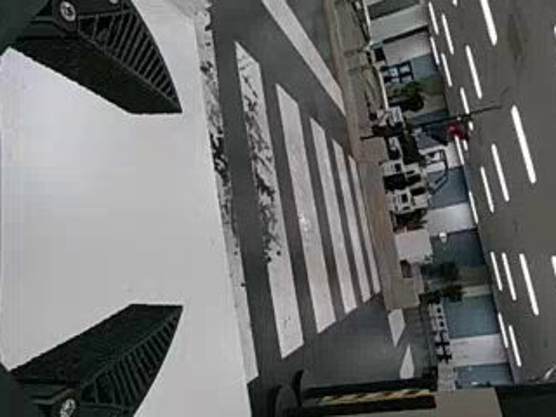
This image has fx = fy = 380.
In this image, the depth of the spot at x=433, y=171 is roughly 1392.4 cm.
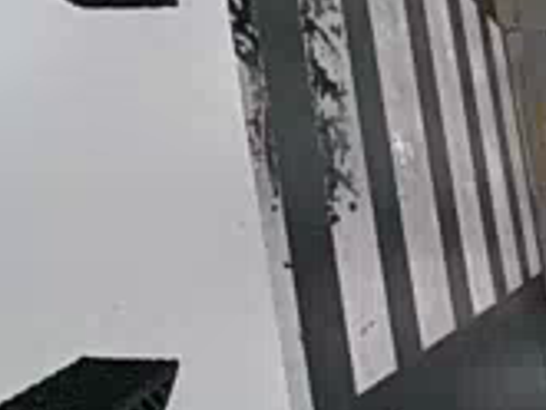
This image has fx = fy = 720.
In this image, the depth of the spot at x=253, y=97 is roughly 228.1 cm.
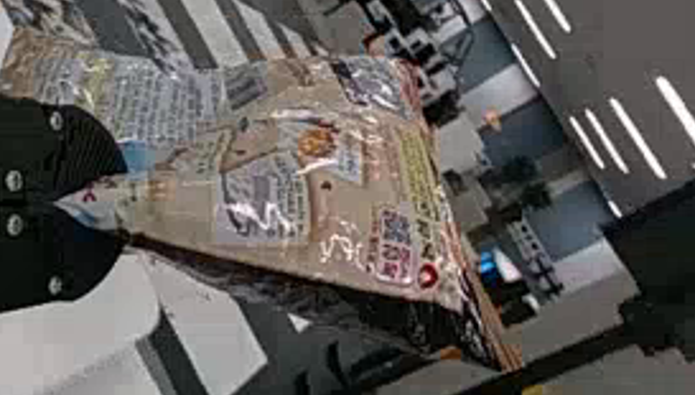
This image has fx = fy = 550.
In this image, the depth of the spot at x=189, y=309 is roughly 177.0 cm.
